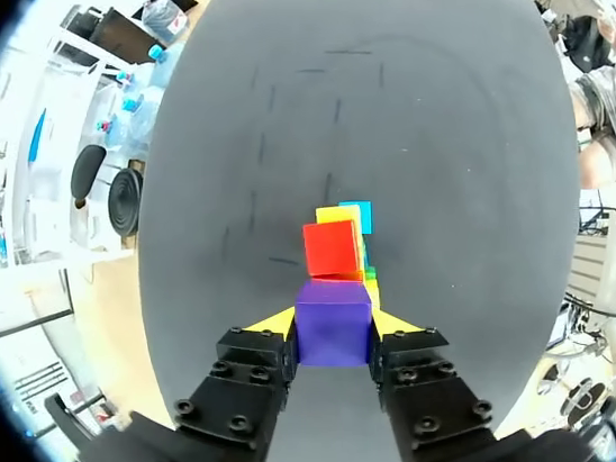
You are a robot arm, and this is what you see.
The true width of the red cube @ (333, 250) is 1 inch.
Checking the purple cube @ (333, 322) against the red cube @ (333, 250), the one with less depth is the purple cube.
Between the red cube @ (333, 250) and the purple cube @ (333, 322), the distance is 2 inches.
